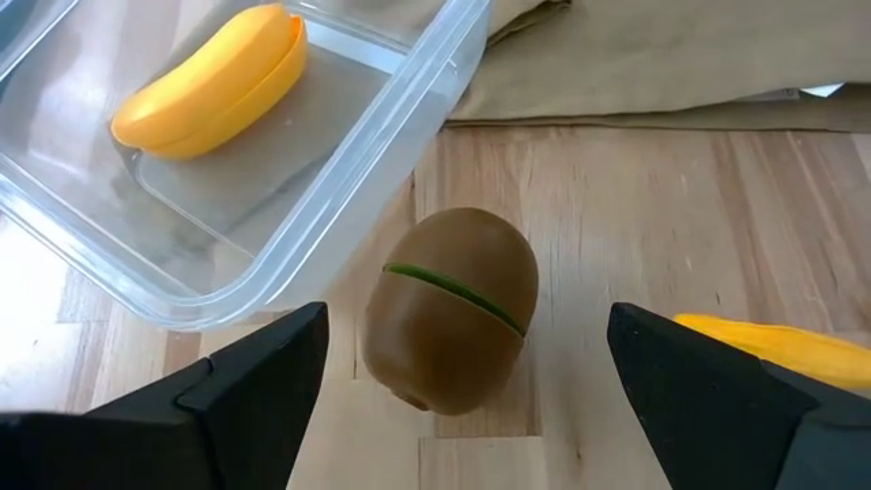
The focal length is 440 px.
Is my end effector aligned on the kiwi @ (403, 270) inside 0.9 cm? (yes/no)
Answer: no
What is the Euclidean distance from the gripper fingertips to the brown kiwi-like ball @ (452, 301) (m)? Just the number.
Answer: 0.018
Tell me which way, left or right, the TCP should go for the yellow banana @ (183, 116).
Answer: left
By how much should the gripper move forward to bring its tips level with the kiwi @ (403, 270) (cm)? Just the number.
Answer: 2.7
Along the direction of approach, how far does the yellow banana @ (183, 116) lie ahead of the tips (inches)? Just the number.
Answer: 3.7
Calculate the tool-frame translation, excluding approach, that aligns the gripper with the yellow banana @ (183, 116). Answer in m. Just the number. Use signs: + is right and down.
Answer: -0.117, -0.045
